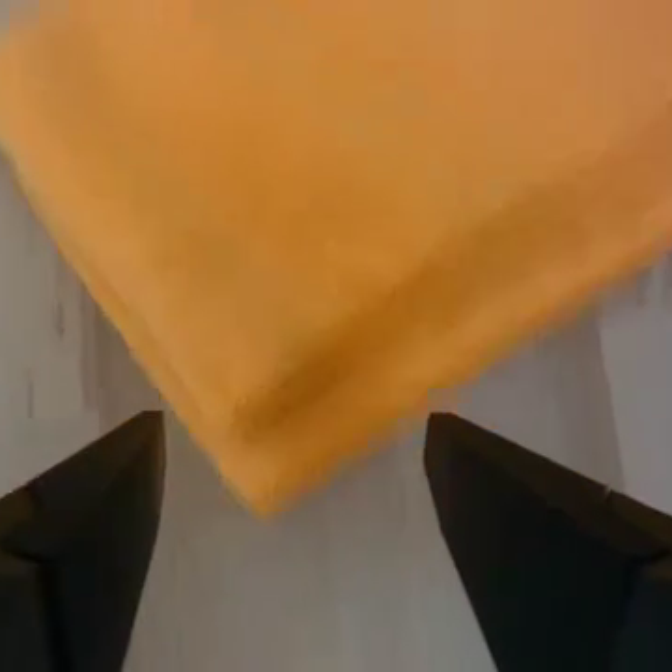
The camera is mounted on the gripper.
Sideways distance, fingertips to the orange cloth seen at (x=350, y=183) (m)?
right by 0.014 meters
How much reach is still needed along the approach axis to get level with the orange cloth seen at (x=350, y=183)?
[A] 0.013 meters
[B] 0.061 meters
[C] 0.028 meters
B
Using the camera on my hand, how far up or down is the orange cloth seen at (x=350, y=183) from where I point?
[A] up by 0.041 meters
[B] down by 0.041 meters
A
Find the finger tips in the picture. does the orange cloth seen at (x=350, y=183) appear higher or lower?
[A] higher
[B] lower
A
